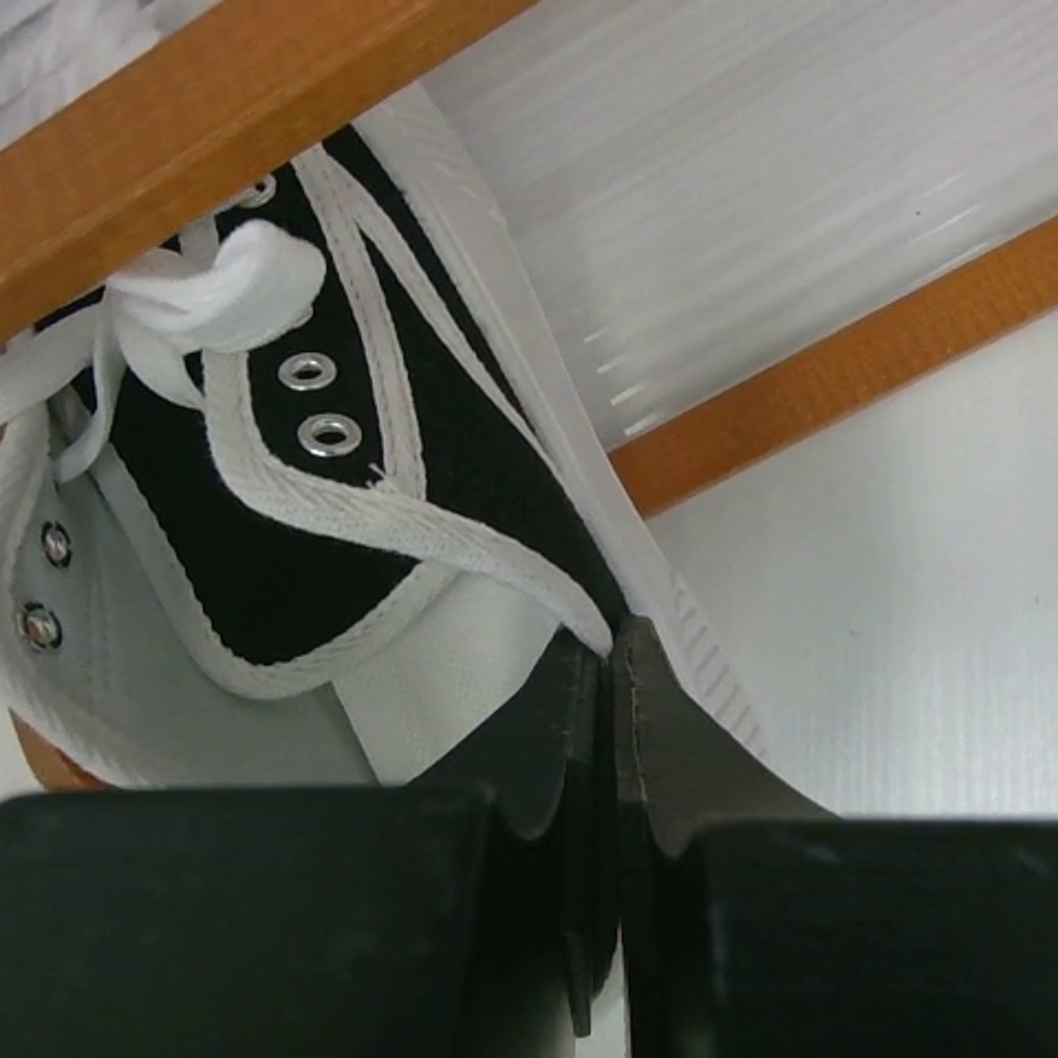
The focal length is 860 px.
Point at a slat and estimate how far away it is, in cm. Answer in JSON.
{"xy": [261, 78], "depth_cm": 10.5}
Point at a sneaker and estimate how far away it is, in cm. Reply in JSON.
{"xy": [305, 501], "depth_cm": 13.3}
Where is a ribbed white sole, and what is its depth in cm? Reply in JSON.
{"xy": [598, 494], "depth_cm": 16.6}
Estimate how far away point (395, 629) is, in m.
0.16
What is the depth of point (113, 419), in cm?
15.6
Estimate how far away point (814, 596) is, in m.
0.24
